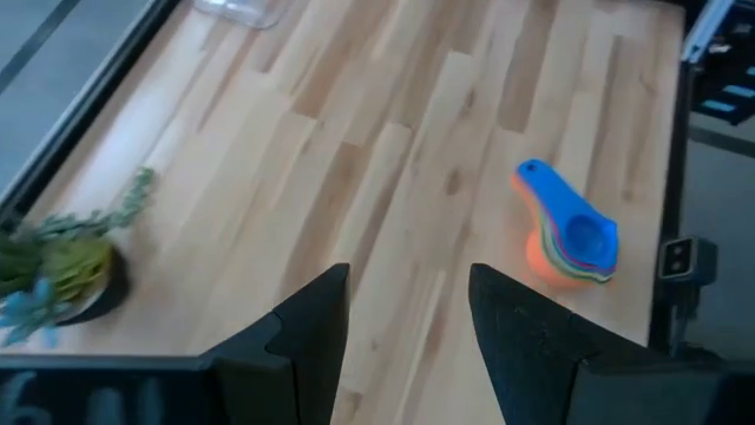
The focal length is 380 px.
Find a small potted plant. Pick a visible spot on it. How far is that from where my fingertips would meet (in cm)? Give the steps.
Where the fingertips would meet: at (415, 282), depth ≈ 11.0 cm
Small potted plant: at (61, 261), depth ≈ 35.6 cm
Forward = object depth - fingertip depth = 35.6 - 11.0 = 24.6 cm
Right of the fingertips ≈ -31.1 cm
Down from the fingertips ≈ 2.4 cm
Straight-line distance = √(forward² + right² + down²) = √(24.6² + (-31.1)² + 2.4²) = 39.7 cm
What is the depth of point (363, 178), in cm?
47.6
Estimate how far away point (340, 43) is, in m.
0.55
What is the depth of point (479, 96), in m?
0.52
